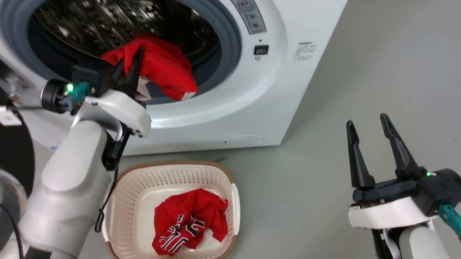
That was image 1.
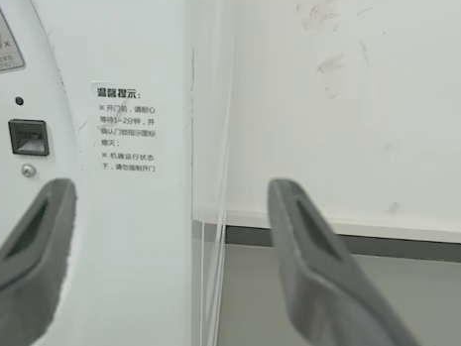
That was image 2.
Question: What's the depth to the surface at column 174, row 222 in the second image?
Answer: 275 mm

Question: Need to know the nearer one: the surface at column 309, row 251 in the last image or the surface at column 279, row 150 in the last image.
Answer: the surface at column 309, row 251 in the last image

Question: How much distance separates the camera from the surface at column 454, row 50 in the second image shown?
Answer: 815 mm

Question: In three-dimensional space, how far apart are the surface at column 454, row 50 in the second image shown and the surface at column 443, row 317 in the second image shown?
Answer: 433 mm

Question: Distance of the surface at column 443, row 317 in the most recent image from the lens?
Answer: 849 mm

